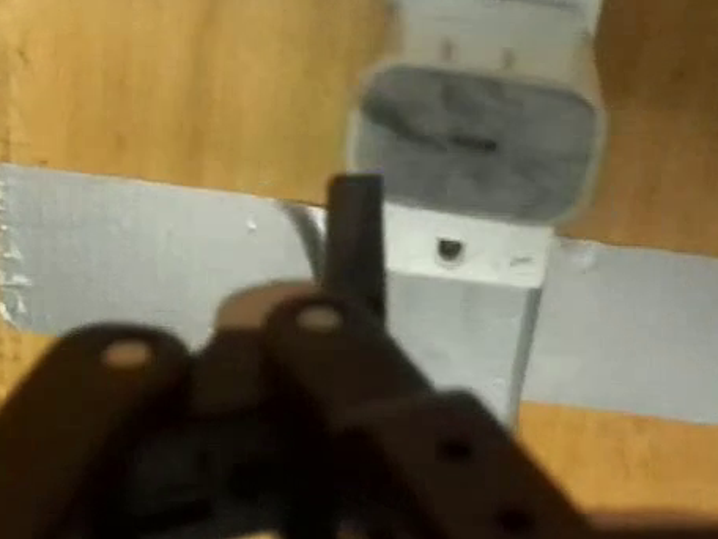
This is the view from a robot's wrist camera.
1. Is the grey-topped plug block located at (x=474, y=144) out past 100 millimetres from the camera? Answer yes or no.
yes
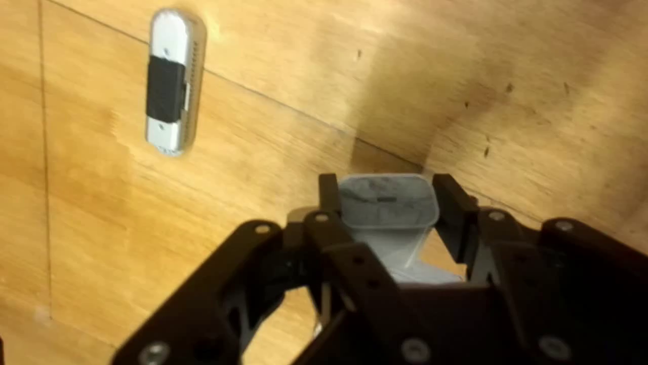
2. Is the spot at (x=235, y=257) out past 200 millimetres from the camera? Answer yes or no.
no
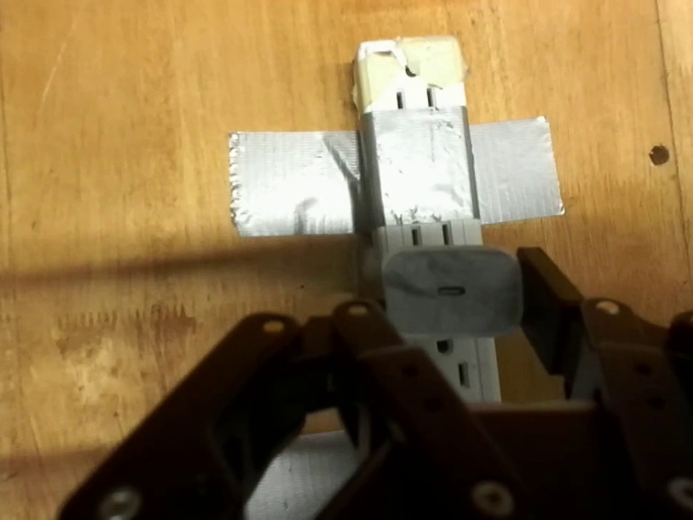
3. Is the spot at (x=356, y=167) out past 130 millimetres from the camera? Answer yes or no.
yes
